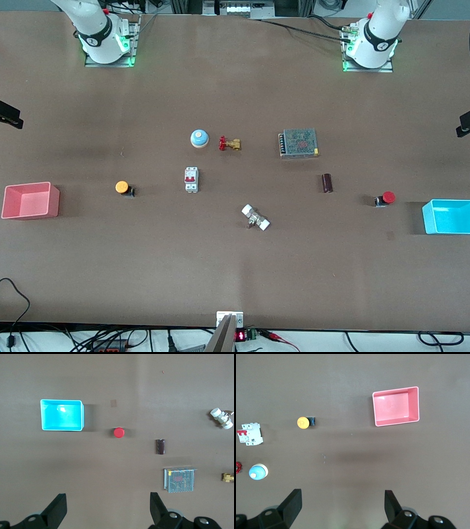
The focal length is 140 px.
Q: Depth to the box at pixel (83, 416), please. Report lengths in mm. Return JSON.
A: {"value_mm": 551}
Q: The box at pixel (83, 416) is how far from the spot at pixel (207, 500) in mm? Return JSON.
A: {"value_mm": 688}
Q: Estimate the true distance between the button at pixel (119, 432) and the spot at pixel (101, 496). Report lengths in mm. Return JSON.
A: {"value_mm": 317}
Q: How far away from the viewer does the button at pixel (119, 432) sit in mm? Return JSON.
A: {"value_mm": 523}
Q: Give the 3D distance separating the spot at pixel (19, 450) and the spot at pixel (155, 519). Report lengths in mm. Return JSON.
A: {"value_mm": 650}
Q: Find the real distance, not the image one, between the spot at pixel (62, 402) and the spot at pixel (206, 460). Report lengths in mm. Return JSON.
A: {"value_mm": 658}
